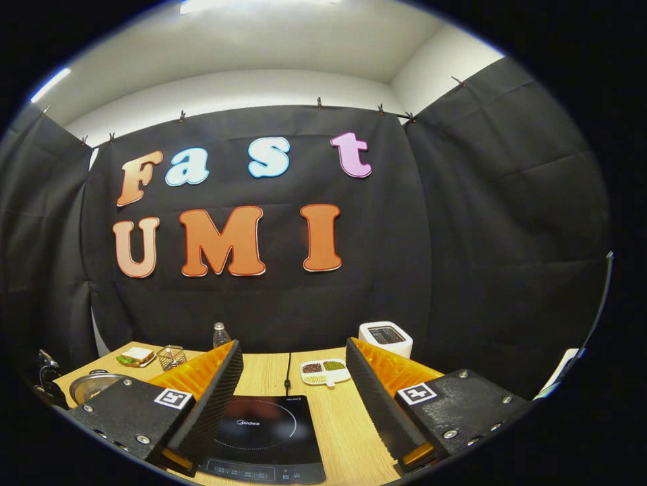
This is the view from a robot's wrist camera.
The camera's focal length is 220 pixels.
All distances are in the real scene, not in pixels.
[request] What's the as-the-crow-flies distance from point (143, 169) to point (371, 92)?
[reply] Just about 182.1 cm.
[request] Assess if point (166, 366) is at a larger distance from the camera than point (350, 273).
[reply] no
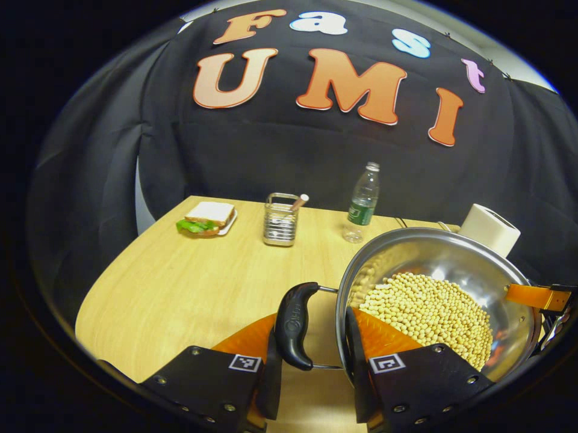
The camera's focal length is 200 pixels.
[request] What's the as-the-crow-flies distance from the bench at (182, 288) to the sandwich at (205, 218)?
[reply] Just about 20.8 cm.
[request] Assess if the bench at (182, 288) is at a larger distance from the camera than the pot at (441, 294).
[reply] yes
